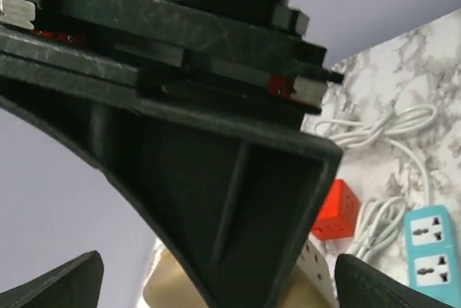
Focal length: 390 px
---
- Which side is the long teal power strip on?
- right
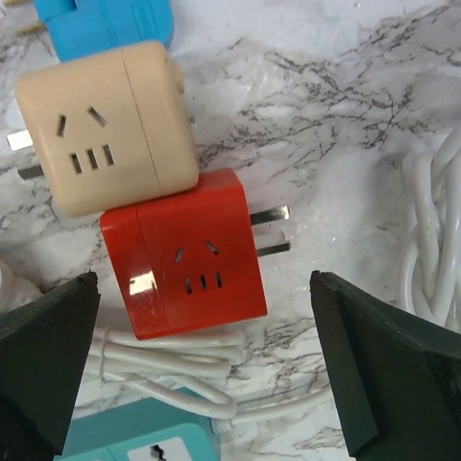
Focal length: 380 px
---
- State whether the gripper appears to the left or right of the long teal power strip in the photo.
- right
